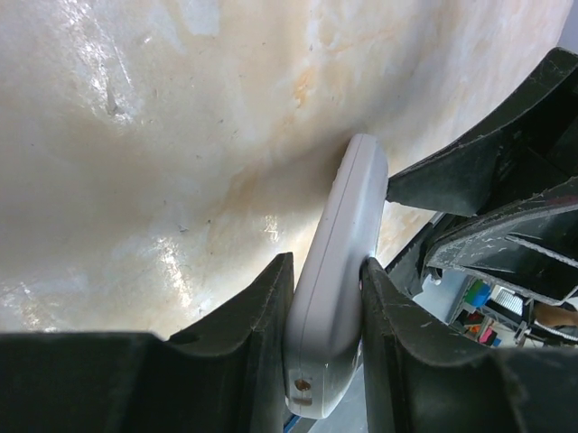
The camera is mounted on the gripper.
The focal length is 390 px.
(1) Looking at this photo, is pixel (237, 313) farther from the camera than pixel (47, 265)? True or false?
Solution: False
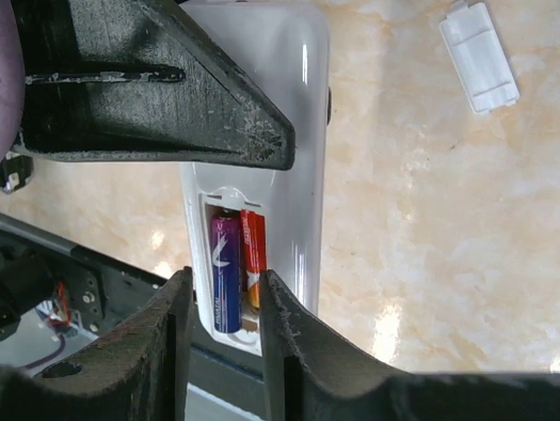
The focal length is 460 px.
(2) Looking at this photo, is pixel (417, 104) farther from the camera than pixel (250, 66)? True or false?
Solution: True
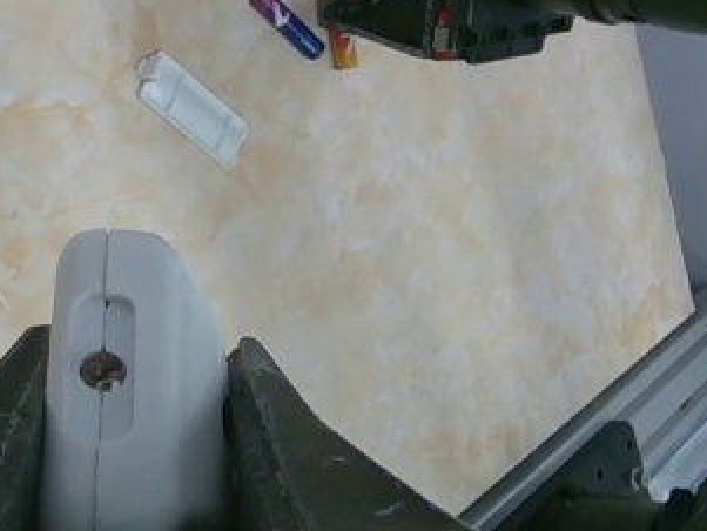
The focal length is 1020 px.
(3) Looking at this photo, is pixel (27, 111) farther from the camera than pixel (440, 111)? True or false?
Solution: False
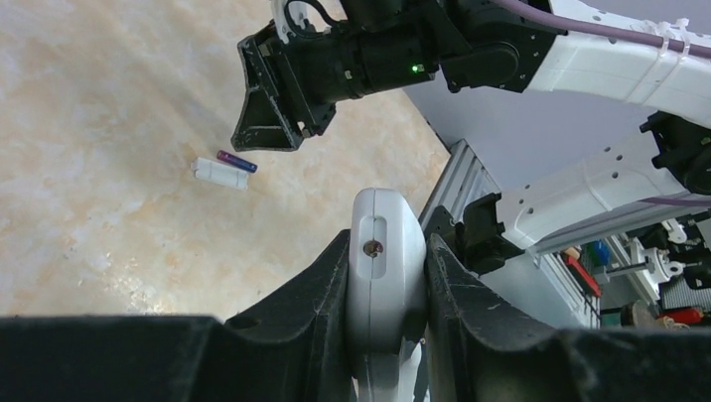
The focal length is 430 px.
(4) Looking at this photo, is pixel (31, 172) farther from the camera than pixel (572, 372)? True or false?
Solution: True
